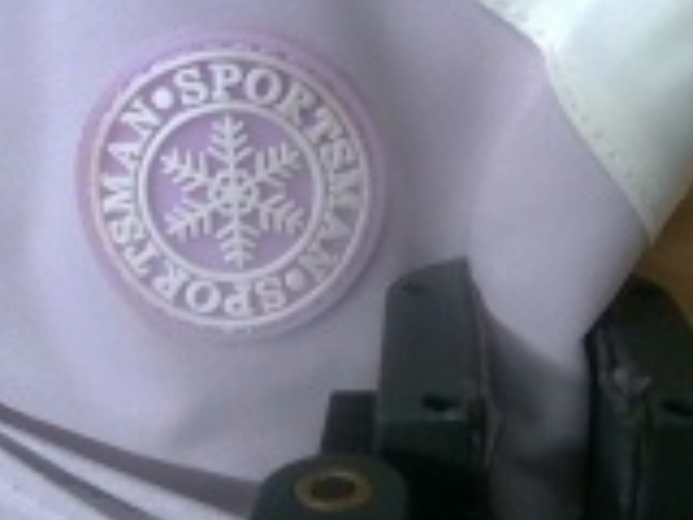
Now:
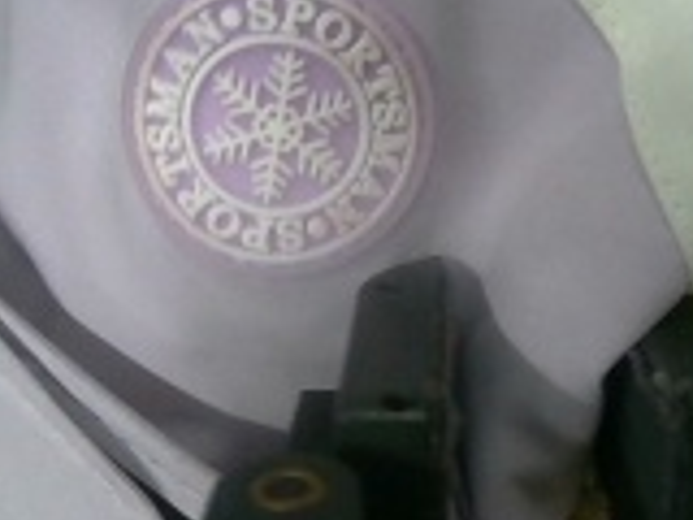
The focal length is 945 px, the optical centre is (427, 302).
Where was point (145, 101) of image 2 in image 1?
moved
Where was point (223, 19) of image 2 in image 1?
moved
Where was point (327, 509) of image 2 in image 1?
on the gripper
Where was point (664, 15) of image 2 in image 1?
moved
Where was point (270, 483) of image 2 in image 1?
on the gripper
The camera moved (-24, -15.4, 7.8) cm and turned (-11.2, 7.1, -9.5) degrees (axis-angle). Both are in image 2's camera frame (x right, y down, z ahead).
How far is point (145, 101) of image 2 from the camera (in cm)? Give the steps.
Match in image 1: it moved, so can't triangulate
Depth ≈ 9.1 cm
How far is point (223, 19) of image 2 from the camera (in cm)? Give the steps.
Match in image 1: it moved, so can't triangulate
Depth ≈ 8.8 cm
